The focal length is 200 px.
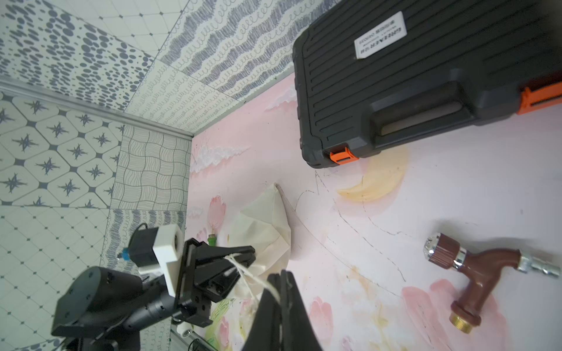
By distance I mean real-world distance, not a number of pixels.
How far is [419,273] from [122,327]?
1.420 feet

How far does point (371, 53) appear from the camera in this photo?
307 mm

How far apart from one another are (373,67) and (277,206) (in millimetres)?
310

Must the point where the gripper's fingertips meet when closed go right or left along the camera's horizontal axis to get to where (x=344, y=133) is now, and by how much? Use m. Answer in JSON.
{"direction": "right", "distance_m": 0.106}

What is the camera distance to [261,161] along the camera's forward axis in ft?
1.866

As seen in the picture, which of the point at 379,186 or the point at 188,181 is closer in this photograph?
the point at 379,186

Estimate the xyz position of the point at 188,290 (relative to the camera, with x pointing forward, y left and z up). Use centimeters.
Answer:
(24.9, 11.4, -14.1)

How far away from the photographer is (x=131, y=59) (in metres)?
0.525

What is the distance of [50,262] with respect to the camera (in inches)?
23.19

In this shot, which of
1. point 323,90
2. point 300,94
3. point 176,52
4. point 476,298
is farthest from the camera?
point 176,52

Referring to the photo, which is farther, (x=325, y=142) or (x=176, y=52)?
(x=176, y=52)

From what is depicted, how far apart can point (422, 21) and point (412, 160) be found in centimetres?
18.1

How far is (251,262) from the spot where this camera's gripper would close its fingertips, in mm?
211

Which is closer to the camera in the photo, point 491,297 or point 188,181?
point 491,297

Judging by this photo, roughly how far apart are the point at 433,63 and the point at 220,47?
0.452m

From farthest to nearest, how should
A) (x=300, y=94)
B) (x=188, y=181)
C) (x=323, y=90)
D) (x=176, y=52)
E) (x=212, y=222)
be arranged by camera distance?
(x=188, y=181), (x=212, y=222), (x=176, y=52), (x=300, y=94), (x=323, y=90)

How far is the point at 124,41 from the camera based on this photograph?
1.544 feet

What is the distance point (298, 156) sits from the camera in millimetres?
479

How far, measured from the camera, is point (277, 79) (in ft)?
1.951

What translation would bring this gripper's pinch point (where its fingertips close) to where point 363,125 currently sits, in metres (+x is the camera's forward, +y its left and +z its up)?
(0.206, -0.129, 0.116)

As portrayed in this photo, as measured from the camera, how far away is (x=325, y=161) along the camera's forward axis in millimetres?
354

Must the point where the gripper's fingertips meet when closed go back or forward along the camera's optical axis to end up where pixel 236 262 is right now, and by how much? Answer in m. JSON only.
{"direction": "forward", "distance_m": 0.176}

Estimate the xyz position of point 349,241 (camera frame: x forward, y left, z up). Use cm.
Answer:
(36.5, -13.3, -12.1)

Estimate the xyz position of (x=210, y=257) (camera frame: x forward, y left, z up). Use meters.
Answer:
(0.278, 0.096, -0.114)

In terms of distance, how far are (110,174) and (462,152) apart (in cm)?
99.8

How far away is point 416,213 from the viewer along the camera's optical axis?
303mm

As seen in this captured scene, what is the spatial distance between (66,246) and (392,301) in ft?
2.967
